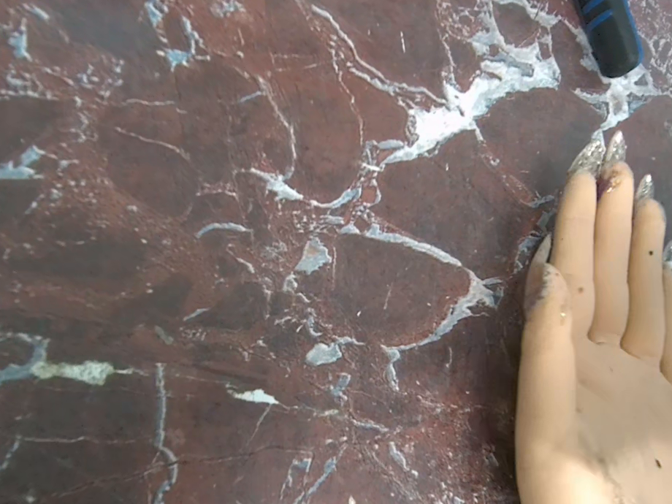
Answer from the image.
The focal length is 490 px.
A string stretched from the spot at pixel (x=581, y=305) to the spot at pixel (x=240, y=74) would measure 0.151 m.
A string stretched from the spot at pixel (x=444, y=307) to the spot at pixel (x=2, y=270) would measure 0.149 m.
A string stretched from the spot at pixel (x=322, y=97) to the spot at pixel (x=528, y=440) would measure 0.137 m.
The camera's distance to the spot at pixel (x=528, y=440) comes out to 0.173 m.
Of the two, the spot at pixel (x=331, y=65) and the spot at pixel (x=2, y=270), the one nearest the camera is the spot at pixel (x=2, y=270).
